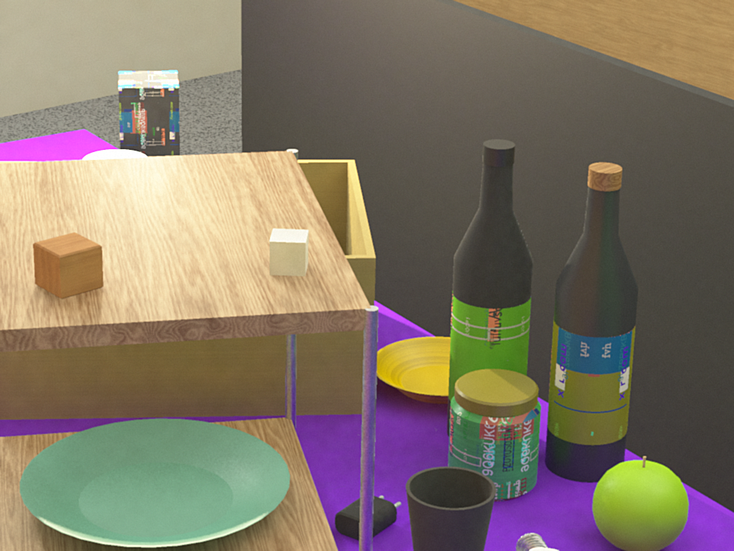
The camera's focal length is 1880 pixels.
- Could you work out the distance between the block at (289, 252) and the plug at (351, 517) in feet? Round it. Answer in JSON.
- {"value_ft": 1}
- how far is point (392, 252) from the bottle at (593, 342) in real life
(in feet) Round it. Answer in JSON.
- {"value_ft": 3}
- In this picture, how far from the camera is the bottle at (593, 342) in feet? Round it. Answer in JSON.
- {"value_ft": 6}
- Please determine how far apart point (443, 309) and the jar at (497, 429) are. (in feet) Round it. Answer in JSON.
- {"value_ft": 3}
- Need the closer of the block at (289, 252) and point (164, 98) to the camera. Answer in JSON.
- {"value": "block at (289, 252)"}
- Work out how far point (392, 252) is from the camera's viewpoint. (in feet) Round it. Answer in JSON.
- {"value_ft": 9}
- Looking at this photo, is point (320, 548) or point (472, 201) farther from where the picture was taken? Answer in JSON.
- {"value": "point (472, 201)"}
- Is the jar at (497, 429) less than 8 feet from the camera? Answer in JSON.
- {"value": true}
